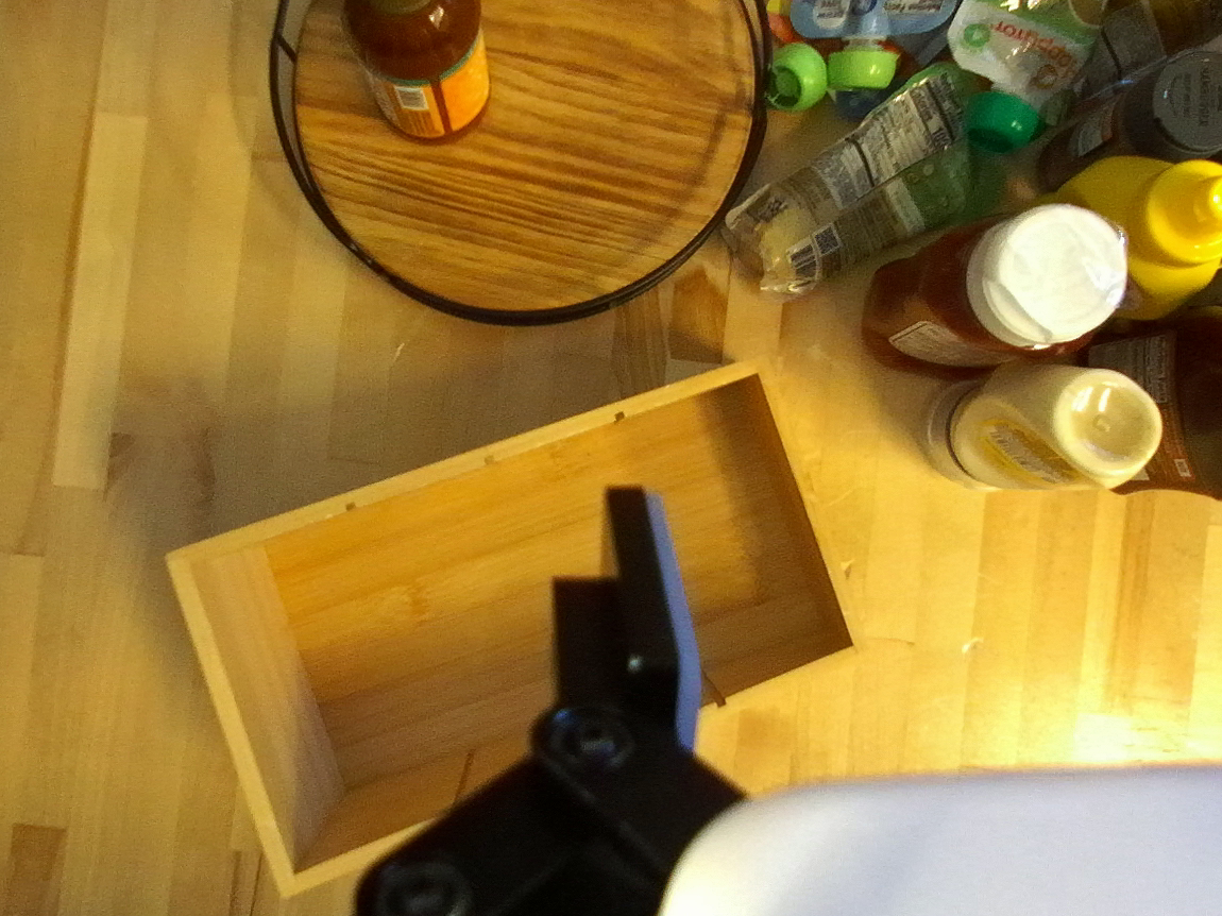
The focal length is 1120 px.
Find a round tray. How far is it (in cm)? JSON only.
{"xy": [527, 221], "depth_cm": 55.1}
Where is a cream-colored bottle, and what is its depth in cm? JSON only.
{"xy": [1045, 428], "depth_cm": 43.9}
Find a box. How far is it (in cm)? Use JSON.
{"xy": [372, 599], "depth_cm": 56.2}
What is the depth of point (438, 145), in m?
0.550
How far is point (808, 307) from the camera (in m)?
0.572
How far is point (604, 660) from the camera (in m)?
0.123
